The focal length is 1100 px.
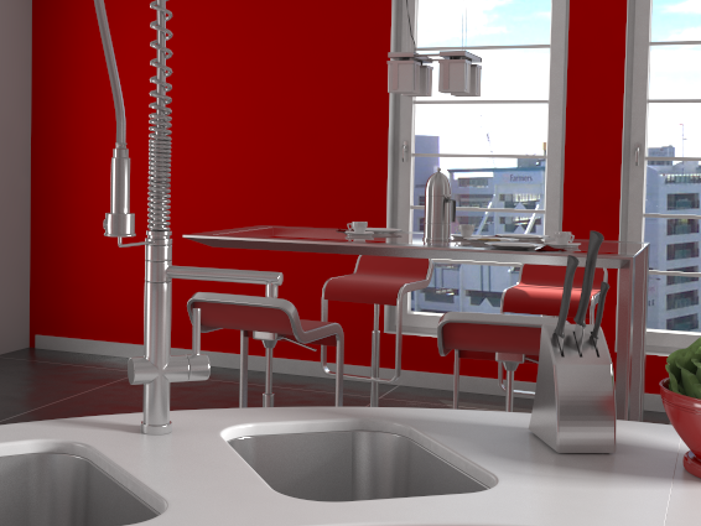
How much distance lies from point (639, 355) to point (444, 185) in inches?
41.1

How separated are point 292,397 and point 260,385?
0.36 metres

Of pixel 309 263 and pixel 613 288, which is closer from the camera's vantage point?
pixel 613 288

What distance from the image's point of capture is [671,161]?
6.08m

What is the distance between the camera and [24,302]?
7.26 m

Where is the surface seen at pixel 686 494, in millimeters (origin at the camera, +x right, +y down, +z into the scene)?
(433, 299, 1483)

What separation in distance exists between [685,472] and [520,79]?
4.91 metres

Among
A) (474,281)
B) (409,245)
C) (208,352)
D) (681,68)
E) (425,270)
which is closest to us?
(409,245)

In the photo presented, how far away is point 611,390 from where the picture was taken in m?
1.67

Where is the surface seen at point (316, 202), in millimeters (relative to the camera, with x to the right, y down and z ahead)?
(-206, -366, 6608)

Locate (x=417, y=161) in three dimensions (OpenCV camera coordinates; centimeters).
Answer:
(39, -60, 652)

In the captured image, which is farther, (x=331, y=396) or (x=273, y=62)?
(x=273, y=62)

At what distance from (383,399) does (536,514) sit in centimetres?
478

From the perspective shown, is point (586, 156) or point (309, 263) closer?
point (586, 156)

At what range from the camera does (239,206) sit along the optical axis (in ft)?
22.2

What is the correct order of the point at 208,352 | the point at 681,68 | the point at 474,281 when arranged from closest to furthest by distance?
the point at 681,68 < the point at 474,281 < the point at 208,352

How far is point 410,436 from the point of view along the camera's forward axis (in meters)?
1.79

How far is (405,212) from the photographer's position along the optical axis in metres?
6.55

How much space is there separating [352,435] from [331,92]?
487cm

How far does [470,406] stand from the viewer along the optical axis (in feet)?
19.8

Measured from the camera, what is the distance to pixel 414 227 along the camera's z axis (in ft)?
21.5

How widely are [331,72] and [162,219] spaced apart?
4976 mm

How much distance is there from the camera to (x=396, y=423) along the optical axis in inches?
71.6
